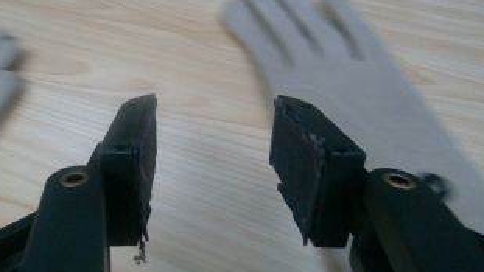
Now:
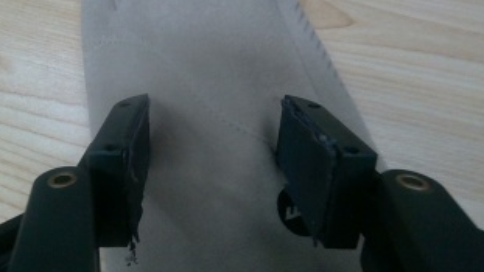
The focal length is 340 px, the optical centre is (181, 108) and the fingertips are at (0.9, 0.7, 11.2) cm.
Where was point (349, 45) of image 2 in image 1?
[428, 96]
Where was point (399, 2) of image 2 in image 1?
[455, 69]
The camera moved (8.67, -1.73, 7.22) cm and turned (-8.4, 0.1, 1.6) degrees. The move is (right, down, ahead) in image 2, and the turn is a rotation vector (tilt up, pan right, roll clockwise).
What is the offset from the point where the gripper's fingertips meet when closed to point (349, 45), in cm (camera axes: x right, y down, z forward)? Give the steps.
Match in image 1: (428, 96)
Lens distortion: small
Without the rotation = (428, 96) rotated by (8.4, -0.1, -1.6) degrees = (430, 38)
Disparity in x = 430 - 349 = 81 px
Pixels from centre = 430 - 181 = 249 px
Depth = (focal length · move right - pixels from centre · move ahead) / disparity = (340 · 8.67 - 249 · 7.22) / 81 = (2947.8 - 1797.78) / 81 = 1150.02 / 81 = 14.2 cm
Right of the camera = (x - centre x) · depth / focal length = (349 - 181) · 14.2 / 340 = 7.0 cm
Down from the camera = (y - centre y) · depth / focal length = (45 - 108) · 14.2 / 340 = -2.6 cm
From the fingertips = (right, down, depth) - fingertips = (7.0, -2.6, 14.2) - (0.9, 0.7, 11.2) = (6.1, -3.3, 3.0) cm
Between the fingers? no
